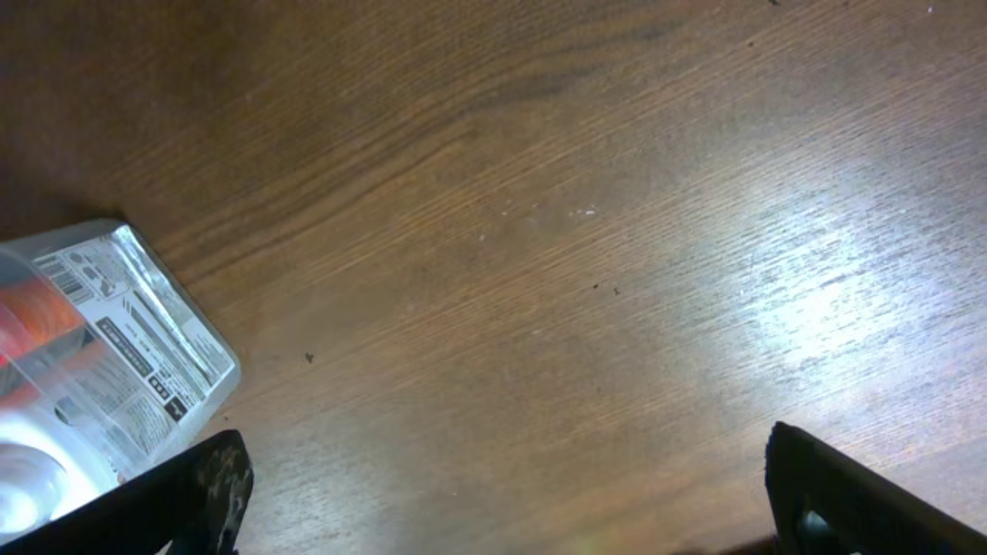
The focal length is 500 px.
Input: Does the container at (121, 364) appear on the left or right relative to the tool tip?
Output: left
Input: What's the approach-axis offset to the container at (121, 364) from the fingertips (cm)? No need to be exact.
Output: 11 centimeters
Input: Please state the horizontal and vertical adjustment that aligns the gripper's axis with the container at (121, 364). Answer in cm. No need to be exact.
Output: 16 centimeters to the left; 5 centimeters down
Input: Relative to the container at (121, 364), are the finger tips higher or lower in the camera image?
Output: lower
